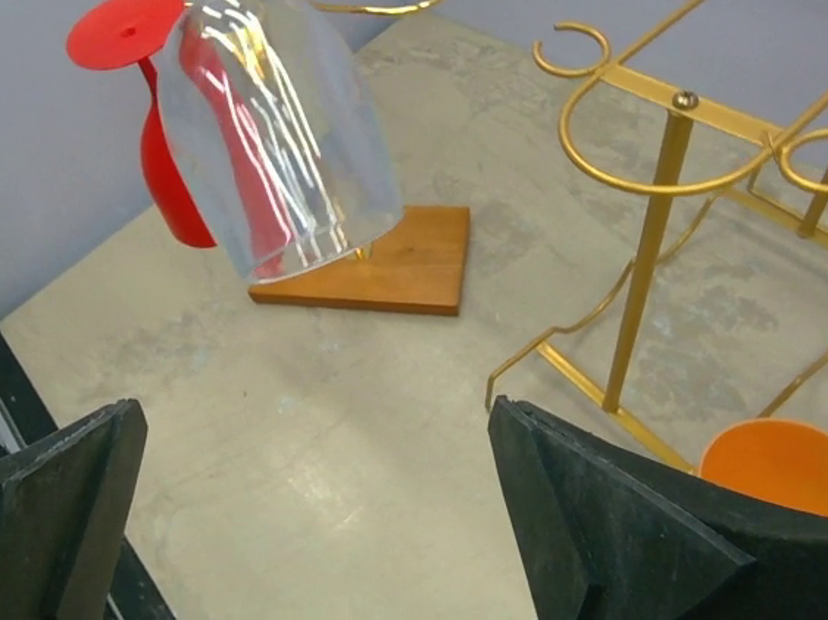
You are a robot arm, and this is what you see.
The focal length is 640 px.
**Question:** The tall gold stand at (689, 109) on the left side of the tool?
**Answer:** No.

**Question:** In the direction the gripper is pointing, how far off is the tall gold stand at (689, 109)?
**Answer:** ~139mm.

